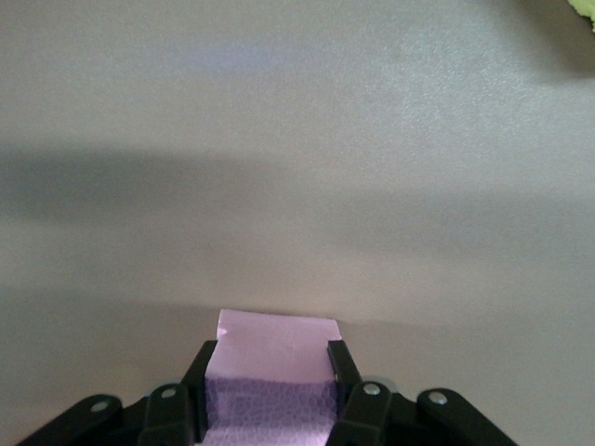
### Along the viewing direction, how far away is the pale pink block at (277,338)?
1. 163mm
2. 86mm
1

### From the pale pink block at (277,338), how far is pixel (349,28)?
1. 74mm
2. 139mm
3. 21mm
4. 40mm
2

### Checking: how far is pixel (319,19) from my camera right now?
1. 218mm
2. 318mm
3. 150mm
3

